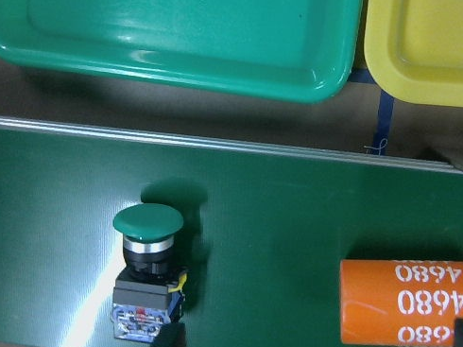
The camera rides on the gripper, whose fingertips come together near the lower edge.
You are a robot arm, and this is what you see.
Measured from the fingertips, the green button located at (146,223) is 12.5 centimetres away.
